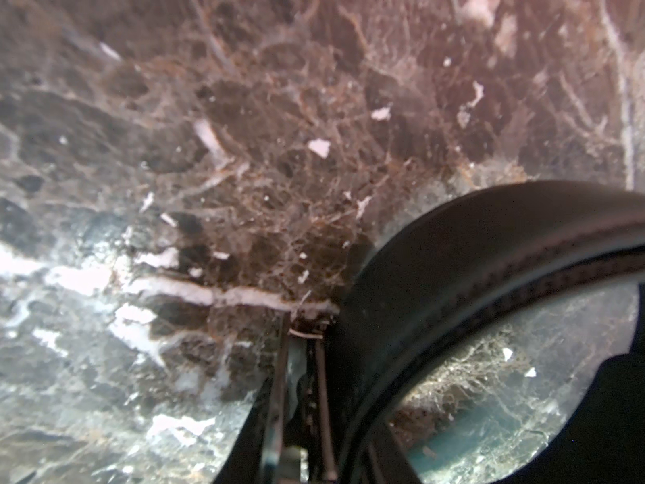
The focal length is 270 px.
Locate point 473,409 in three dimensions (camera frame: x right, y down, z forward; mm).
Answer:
(77, 79, 143)

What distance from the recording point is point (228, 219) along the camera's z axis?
0.07 metres

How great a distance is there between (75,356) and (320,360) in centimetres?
6.8

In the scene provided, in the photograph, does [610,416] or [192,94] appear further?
[610,416]

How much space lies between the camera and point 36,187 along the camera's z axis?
0.06 metres

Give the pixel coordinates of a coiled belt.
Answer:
(477, 251)

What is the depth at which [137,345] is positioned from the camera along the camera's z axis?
77 mm

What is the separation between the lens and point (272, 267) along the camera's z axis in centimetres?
8.2

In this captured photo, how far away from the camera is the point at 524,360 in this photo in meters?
0.14

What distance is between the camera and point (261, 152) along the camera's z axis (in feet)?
0.23

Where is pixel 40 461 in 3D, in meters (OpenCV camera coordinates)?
(-0.083, 0.061, 0.079)

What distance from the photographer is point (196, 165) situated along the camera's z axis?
6.7 centimetres

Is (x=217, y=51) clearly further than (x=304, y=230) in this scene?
No

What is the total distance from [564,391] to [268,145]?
0.21 metres

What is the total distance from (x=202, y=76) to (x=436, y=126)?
6.7cm

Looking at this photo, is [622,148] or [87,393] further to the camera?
[622,148]

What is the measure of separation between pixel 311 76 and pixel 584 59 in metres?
0.10

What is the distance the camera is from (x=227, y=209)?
7.2 centimetres
